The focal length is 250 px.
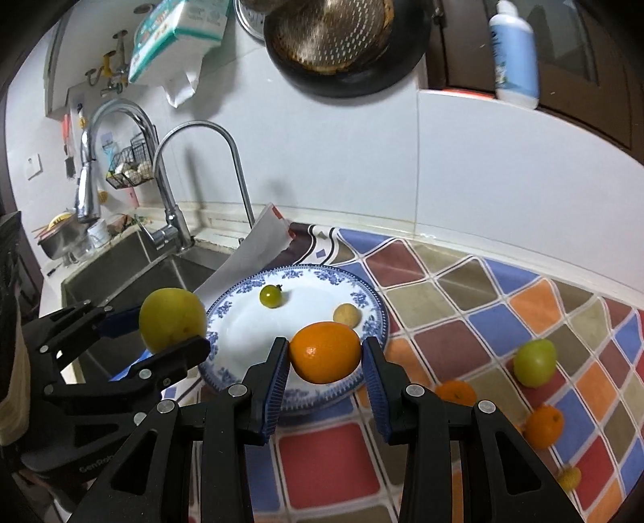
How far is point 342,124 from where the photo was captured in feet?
0.97

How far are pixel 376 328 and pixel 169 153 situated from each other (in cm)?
66.3

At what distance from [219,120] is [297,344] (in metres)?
0.47

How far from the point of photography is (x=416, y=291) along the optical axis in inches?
12.15

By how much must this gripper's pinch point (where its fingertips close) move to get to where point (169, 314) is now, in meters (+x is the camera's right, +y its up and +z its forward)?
(-0.097, 0.013, 0.000)

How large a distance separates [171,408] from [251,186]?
0.45 metres

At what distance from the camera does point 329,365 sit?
0.357 feet

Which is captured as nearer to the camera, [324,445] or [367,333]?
[324,445]

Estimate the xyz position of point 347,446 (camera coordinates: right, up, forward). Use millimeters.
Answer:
(18, -138, 166)

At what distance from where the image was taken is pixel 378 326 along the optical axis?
9.96 inches

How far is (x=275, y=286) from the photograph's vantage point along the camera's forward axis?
30.4 cm

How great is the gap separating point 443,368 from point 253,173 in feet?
1.42

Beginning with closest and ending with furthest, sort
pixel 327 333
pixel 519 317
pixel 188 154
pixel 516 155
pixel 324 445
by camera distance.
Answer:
pixel 327 333 < pixel 324 445 < pixel 516 155 < pixel 519 317 < pixel 188 154

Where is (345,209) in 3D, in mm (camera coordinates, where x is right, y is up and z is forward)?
(30, 105, 379)

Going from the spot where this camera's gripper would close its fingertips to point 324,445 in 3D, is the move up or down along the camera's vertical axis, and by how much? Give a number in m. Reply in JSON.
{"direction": "down", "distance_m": 0.102}

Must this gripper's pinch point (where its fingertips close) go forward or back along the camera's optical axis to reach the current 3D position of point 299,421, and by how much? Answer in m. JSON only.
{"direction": "forward", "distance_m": 0.059}

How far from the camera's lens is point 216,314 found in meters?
0.29

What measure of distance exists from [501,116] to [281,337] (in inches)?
12.50

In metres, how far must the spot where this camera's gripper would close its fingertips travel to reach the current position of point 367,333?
0.13

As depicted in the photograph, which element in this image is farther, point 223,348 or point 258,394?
point 223,348

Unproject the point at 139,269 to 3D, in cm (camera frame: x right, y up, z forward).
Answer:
(-46.5, 1.7, 49.2)

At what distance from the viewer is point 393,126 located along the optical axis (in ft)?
0.87

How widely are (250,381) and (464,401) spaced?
0.533ft

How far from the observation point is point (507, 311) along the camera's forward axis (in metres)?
0.25

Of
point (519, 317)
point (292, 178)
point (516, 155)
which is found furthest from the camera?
point (292, 178)

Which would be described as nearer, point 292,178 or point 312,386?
point 312,386

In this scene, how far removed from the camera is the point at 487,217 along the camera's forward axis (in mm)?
270
